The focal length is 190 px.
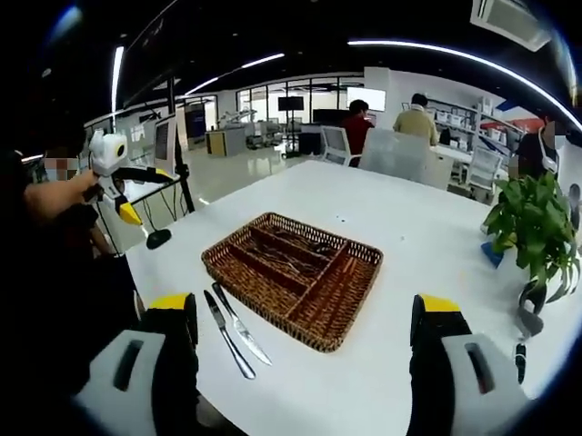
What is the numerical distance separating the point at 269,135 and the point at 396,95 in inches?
155.19

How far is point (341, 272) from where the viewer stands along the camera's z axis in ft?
1.349

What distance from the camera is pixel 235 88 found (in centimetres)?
557.8

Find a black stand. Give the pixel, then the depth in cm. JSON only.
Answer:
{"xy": [186, 188], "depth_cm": 80.6}

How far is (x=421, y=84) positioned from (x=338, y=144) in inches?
142.42

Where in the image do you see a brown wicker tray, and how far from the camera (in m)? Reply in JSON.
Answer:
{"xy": [365, 257], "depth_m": 0.430}

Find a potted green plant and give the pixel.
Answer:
(535, 229)

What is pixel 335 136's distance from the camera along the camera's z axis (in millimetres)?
2182

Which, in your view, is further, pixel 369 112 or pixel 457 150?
pixel 457 150

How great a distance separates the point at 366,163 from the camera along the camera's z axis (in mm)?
1183

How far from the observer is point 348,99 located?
8.390 feet

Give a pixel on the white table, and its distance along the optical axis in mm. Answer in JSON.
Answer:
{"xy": [410, 246], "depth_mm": 481}

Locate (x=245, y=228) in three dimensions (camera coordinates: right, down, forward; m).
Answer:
(-0.153, 0.044, 0.507)

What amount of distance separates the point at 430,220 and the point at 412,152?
1.911 feet

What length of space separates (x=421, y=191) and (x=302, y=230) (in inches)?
27.19

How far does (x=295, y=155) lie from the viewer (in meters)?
4.586

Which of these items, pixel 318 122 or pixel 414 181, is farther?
pixel 318 122

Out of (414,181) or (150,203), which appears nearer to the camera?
(414,181)

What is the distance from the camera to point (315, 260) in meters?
0.417

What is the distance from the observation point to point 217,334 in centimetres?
27.9

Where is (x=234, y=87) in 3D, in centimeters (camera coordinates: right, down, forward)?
(-240.6, -449.6, 553.7)
